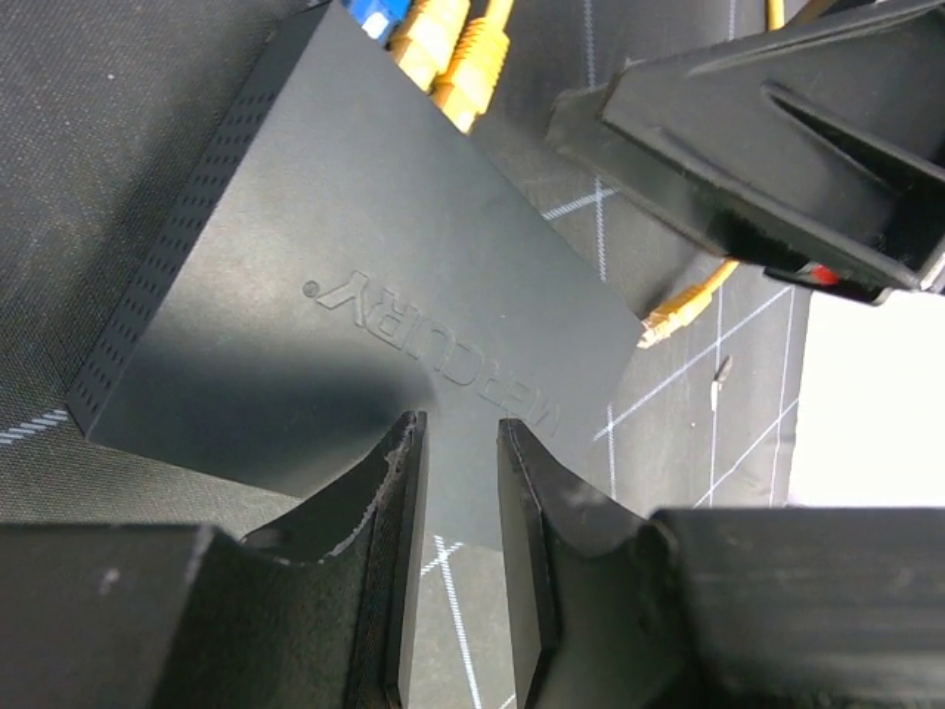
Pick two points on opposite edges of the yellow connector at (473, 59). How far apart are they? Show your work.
True span: about 1.3 cm
Edges: (457, 49), (499, 74)
Span in the image = sqrt((499 - 457)^2 + (74 - 49)^2) = 49 px
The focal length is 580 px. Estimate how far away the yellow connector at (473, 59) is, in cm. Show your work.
Distance = focal length * true span / span in the image = 580 * 1.3 / 49 = 15.4 cm
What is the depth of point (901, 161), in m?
0.127
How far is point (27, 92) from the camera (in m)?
0.106
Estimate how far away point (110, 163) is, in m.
0.118
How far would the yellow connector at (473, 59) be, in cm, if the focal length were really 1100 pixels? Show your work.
Distance = focal length * true span / span in the image = 1100 * 1.3 / 49 = 29.2 cm
